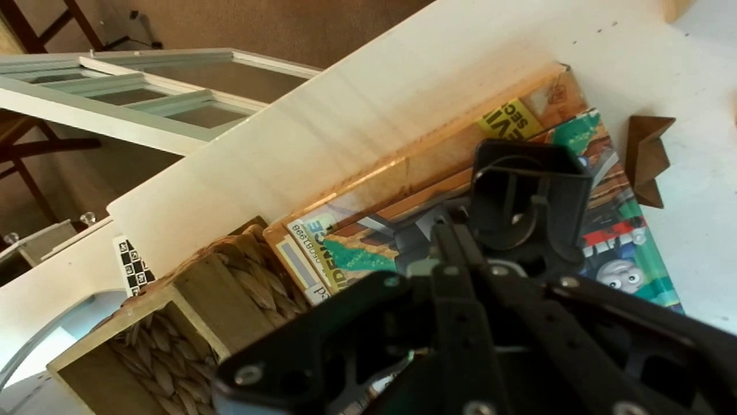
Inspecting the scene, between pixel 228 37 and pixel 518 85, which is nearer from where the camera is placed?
pixel 518 85

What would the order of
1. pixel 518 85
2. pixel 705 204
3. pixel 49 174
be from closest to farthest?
pixel 518 85 < pixel 705 204 < pixel 49 174

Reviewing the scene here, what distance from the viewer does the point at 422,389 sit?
84mm

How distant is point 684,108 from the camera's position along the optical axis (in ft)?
0.94

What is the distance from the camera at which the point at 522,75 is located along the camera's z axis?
0.30m

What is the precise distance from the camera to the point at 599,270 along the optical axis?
27.9cm

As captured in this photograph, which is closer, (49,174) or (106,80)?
(106,80)

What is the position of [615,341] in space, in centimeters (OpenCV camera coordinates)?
(6.2, 3.3, 10.7)

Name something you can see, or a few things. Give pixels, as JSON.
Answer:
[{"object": "hollow black block", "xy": [550, 196]}]

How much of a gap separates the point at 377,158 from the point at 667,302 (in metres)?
0.23

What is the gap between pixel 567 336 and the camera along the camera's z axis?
91 mm

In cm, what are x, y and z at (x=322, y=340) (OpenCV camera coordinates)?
(-1.1, 3.0, 9.5)

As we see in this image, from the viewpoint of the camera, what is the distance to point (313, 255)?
0.34 metres

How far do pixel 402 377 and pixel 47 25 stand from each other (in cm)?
196.3

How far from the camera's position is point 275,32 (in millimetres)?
1403

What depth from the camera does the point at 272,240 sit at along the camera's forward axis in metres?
0.34

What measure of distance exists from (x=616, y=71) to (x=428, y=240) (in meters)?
0.17

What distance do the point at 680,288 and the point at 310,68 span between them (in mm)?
1179
